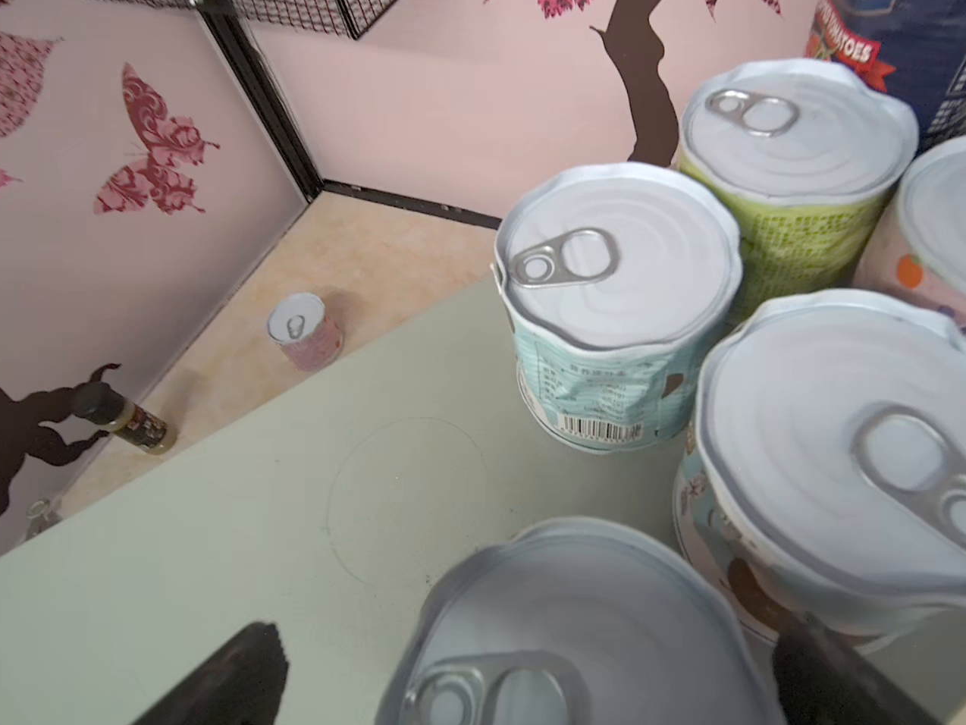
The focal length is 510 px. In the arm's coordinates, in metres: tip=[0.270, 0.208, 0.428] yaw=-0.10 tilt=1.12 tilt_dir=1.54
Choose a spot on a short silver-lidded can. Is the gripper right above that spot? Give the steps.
Short silver-lidded can: pixel (580, 704)
Going straight down, the gripper lands at: (526, 649)
Offset right in the image ≈ 0.010 m
Offset up in the image ≈ -0.009 m
Image right, in the arm's axes = (cos(yaw), sin(yaw)) = (cos(-0.10), sin(-0.10)) = (0.995, -0.100)
Image up, in the arm's axes = (-sin(yaw), cos(yaw)) = (0.100, 0.995)
Move = offset right × image right + offset up × image up = 0.010 × (0.995, -0.100) + (-0.009) × (0.100, 0.995) = (0.009, -0.010) m
Goal = tip + move = (0.270, 0.208) + (0.009, -0.010) = (0.279, 0.198) m
Length of the move = √(0.009² + (-0.010)²) = 0.013 m
Lined up (within 0.02 m)? 0.013 < 0.02, so yes
